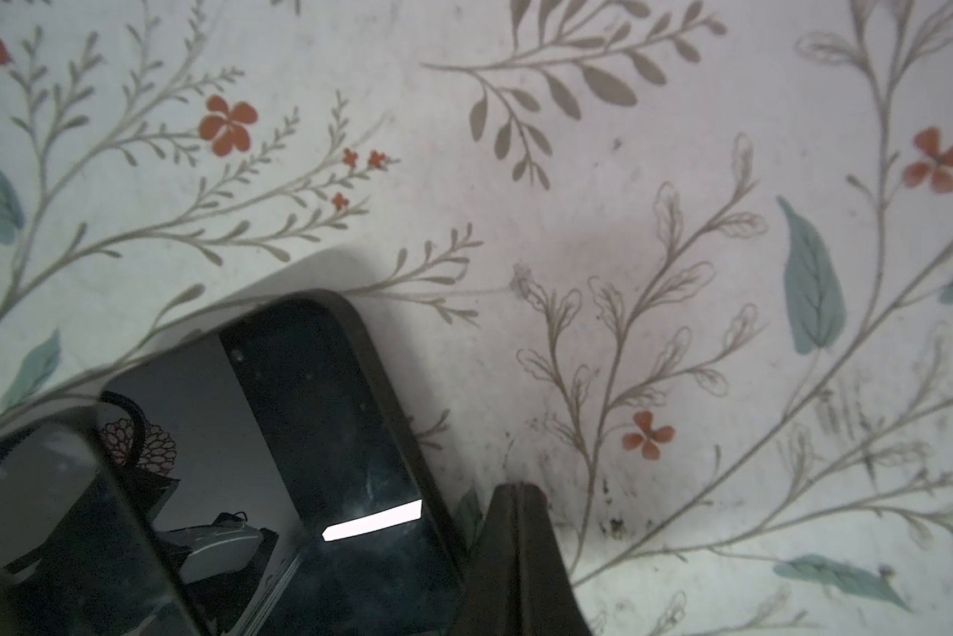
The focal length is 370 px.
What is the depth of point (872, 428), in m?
0.090
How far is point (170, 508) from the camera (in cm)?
9.2
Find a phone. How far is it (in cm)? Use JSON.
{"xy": [256, 439], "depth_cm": 8.9}
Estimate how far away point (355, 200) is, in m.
0.092
